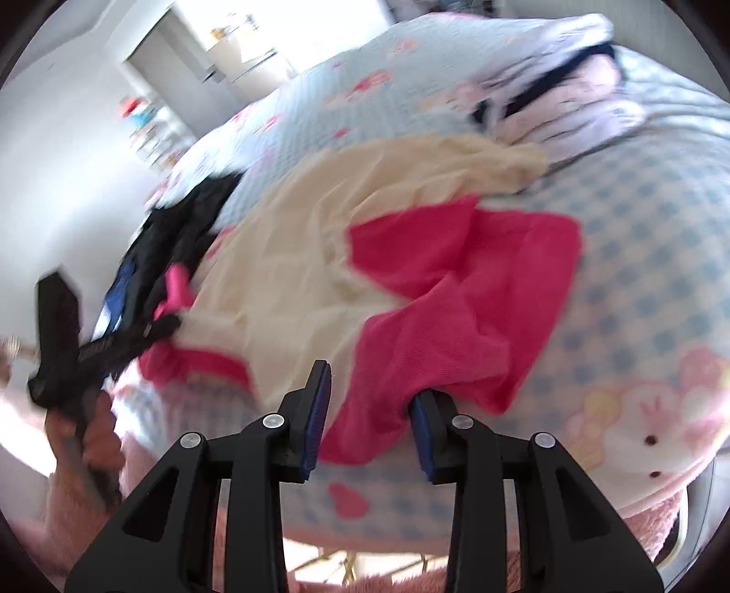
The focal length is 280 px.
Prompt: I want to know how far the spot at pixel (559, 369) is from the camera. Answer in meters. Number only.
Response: 0.149

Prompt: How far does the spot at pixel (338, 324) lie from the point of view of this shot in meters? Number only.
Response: 0.210

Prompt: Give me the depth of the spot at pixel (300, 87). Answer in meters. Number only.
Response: 0.804

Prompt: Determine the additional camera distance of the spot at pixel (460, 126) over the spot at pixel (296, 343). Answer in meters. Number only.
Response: 0.138

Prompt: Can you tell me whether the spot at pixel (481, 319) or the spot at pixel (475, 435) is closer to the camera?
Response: spot at pixel (475, 435)

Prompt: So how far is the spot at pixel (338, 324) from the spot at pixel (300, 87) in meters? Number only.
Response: 1.015

